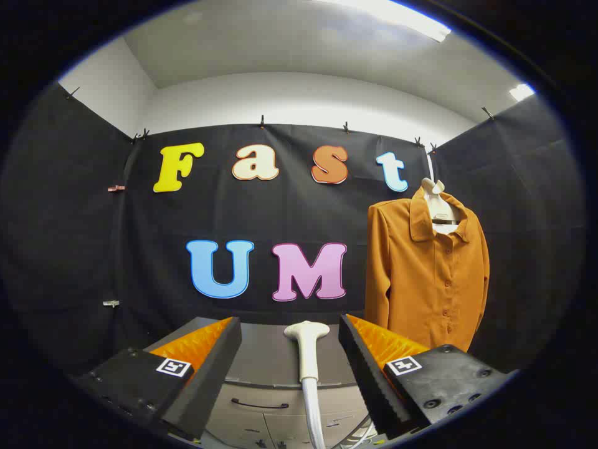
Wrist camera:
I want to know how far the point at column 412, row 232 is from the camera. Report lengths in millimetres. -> about 442 mm
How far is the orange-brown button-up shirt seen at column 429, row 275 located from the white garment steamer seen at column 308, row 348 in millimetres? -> about 344 mm
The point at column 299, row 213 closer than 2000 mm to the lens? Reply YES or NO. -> YES
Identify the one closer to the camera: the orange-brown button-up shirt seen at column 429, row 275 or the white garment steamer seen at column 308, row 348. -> the white garment steamer
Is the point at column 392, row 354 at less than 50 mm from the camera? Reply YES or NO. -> NO
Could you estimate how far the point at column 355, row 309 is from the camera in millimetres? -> about 932 mm
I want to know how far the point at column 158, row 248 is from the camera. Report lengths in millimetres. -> about 833 mm
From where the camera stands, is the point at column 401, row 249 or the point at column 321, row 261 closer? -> the point at column 401, row 249
